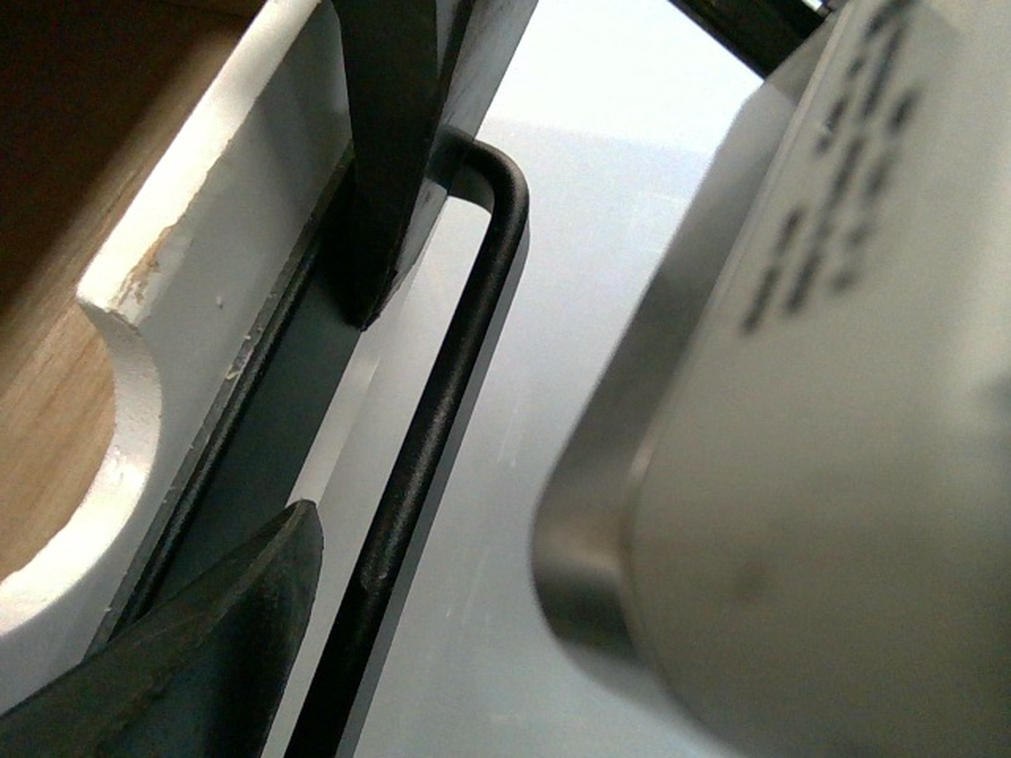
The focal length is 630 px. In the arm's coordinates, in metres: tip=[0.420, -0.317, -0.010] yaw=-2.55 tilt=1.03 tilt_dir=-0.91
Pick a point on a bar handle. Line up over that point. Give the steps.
Bar handle: pixel (443, 409)
Going straight down, the gripper lands at: (560, 520)
Error right in the image ≈ -0.017 m
Error up in the image ≈ 0.014 m
Image right, in the arm's axes = (cos(yaw), sin(yaw)) = (cos(-2.55), sin(-2.55)) = (-0.830, -0.558)
Image up, in the arm's axes = (-sin(yaw), cos(yaw)) = (0.558, -0.830)
Move = error right * image right + error up * image up = -0.017 * (-0.830, -0.558) + 0.014 * (0.558, -0.830) = (0.022, -0.002) m
New position = tip + move = (0.420, -0.317) + (0.022, -0.002) = (0.442, -0.319) m
Length of the move = sqrt(0.022^2 + (-0.002)^2) = 0.022 m
Lined up to begin with (within 0.02 m)? 0.022 >= 0.02, so no
